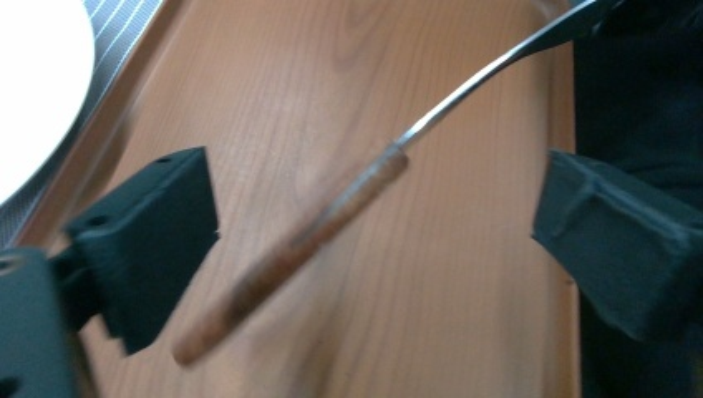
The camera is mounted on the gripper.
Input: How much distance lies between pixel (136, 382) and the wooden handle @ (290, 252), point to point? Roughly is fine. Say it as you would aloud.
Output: Nine centimetres.
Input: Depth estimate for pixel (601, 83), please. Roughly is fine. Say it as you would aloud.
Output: Twenty-five centimetres.
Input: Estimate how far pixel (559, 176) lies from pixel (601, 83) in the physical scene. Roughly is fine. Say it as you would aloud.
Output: Twenty-two centimetres.
